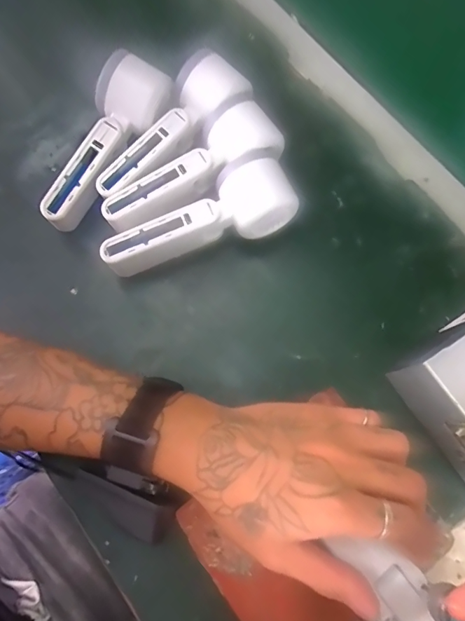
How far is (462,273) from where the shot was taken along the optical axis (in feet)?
1.183

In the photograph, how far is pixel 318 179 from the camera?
1.275ft

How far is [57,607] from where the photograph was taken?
1.305ft

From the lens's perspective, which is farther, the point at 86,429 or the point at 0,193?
the point at 0,193

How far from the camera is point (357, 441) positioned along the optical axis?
25.2 centimetres

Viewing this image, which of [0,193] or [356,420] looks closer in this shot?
[356,420]

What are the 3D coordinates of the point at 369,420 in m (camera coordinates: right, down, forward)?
(0.091, 0.074, 0.274)

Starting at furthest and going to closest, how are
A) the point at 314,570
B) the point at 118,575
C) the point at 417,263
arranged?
the point at 417,263 > the point at 118,575 > the point at 314,570

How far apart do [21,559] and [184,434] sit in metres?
0.293

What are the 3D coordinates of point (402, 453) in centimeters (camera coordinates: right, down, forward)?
(10.5, 8.9, 25.4)

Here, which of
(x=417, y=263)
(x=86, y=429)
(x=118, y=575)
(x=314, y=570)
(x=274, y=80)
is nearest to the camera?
(x=314, y=570)

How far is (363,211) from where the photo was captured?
0.384 m

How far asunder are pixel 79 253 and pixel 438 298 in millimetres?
319

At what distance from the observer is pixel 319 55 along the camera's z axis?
42.0 cm

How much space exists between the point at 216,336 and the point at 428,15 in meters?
0.452

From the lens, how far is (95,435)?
0.263 meters

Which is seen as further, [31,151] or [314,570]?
[31,151]

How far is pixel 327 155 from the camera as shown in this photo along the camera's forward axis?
0.392 m

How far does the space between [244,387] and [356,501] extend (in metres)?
0.138

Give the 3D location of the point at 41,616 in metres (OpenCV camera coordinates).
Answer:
(-0.181, 0.289, 0.389)

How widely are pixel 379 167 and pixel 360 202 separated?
1.53 inches

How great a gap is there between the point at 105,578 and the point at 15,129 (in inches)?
17.93

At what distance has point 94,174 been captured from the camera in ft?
1.142
